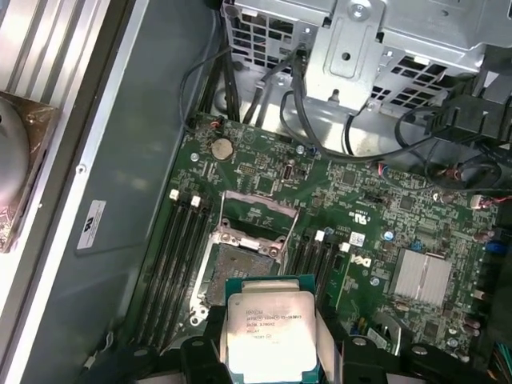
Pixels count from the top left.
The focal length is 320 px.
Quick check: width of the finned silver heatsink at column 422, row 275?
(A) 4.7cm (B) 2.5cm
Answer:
A
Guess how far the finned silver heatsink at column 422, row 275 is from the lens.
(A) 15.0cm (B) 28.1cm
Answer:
B
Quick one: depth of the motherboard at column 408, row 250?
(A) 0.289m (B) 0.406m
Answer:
A
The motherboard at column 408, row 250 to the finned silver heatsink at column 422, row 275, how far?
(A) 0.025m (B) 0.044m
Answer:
A
